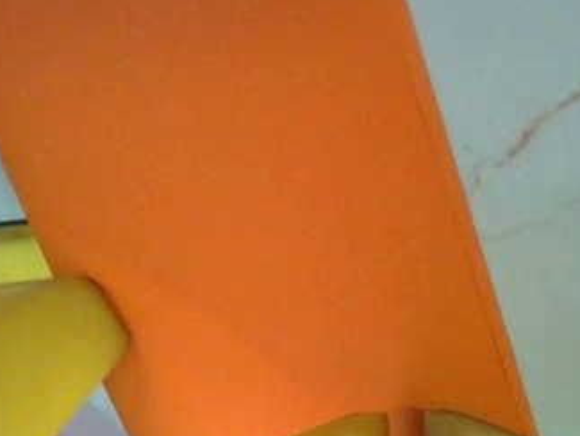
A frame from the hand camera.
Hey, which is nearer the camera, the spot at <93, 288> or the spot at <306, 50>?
the spot at <306, 50>
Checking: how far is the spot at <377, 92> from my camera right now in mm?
73 mm
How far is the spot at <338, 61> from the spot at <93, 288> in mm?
74 mm
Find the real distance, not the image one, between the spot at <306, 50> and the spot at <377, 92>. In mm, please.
11 mm
